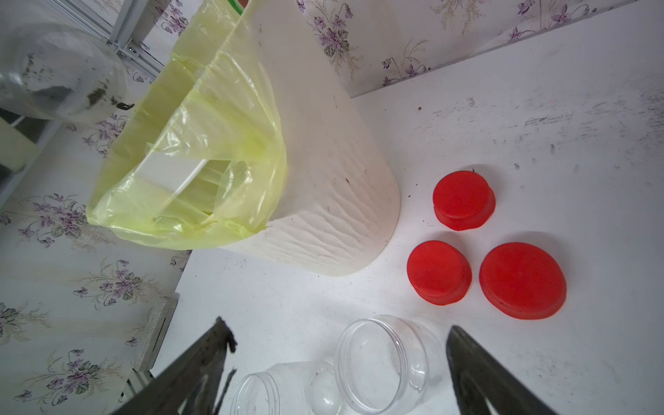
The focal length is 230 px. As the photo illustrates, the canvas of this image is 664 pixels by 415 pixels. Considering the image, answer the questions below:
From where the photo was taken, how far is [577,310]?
0.22 metres

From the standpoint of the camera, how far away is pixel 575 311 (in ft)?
0.72

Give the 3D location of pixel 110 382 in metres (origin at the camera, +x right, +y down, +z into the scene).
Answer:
(-0.599, 0.439, 0.621)

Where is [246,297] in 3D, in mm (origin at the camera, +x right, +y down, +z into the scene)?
(-188, 181, 496)

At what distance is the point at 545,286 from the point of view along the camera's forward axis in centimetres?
21.6

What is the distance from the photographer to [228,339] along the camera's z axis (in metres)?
0.10

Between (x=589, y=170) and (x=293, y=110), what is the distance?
321mm

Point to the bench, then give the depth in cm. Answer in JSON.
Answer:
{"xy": [539, 108], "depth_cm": 30.8}

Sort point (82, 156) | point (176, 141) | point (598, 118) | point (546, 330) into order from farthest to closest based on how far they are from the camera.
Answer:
point (82, 156)
point (598, 118)
point (546, 330)
point (176, 141)

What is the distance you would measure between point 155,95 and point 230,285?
15.31 inches

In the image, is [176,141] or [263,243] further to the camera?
[263,243]

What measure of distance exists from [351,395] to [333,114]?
225 mm

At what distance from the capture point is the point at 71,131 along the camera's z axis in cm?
57.3

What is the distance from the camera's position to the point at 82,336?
584 mm

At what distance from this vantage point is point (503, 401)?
61 mm

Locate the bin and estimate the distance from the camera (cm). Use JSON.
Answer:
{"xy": [323, 179], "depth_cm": 21.7}

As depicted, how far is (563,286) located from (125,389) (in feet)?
3.17

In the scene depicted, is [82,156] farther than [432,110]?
Yes

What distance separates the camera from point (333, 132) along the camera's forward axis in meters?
0.21
